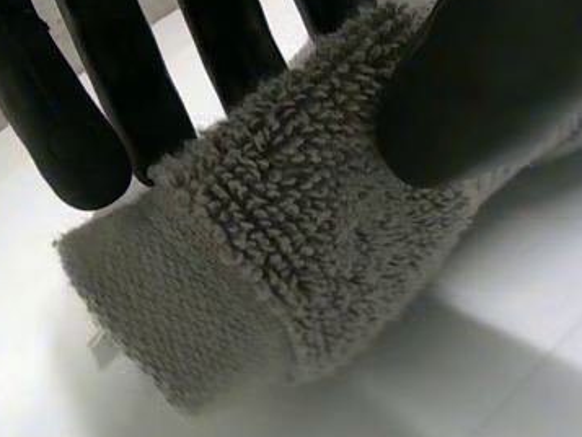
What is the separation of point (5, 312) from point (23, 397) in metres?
0.066

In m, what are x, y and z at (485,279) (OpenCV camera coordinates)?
(0.047, 0.015, 0.158)

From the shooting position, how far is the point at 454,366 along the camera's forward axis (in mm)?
143

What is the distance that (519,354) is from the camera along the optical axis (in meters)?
0.138

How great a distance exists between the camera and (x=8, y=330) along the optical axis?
0.821 ft

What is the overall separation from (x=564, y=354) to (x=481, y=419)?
22mm

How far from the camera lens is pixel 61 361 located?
0.713 ft

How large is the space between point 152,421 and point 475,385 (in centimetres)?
8.6

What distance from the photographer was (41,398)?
0.672ft

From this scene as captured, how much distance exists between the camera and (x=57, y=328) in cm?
23.5

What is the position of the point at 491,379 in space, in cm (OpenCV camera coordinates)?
(4.2, 3.4, 13.7)

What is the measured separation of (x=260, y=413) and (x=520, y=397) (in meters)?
0.061

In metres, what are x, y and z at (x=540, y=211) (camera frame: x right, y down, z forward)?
(0.064, -0.002, 0.167)

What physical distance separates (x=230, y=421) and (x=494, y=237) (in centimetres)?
8.2

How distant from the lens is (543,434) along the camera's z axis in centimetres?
12.4

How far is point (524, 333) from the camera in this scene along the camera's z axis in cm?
14.2

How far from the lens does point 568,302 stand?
14.3cm
